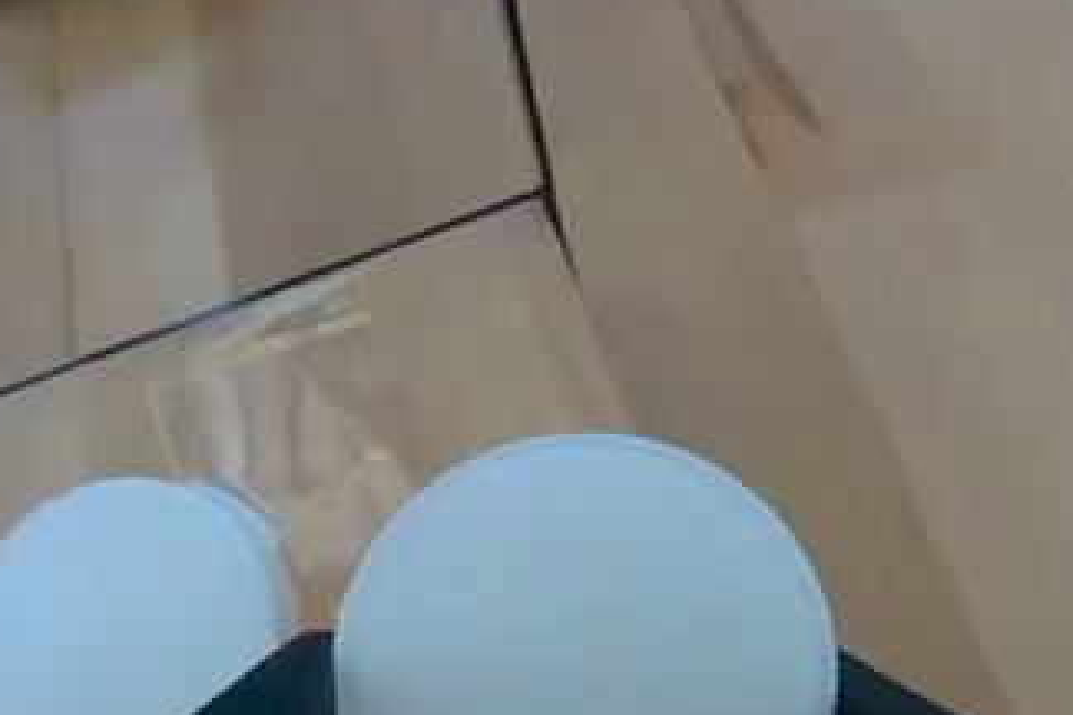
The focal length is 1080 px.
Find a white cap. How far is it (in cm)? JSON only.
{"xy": [584, 627], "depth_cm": 10.0}
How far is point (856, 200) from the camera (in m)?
0.262
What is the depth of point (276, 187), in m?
0.303
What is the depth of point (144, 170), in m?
0.318
